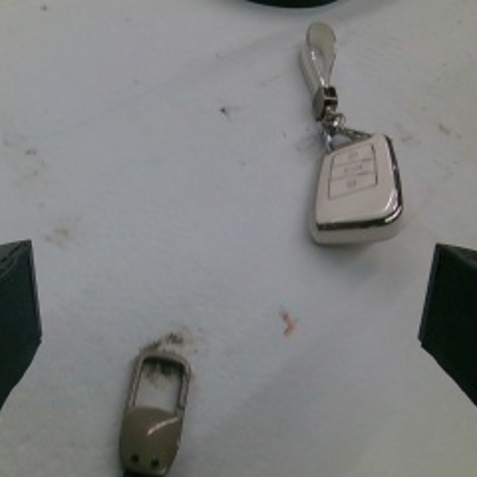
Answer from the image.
In this image, is the key fob @ <358, 209> narrower than 2.3 inches?
yes
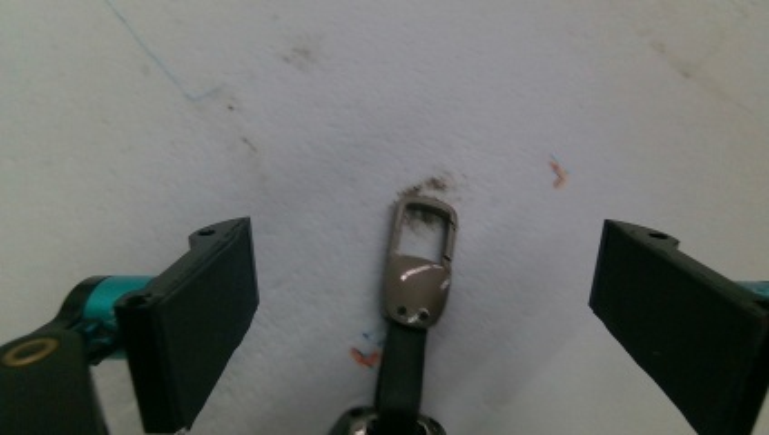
In this image, is the small metal carabiner clip @ <418, 276> narrower than 2 inches?
yes
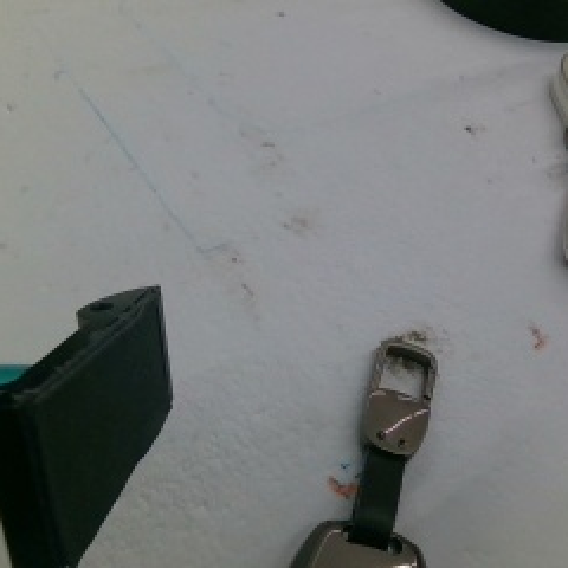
In this image, is the metal clasp @ <396, 420> narrower than 2 inches?
yes
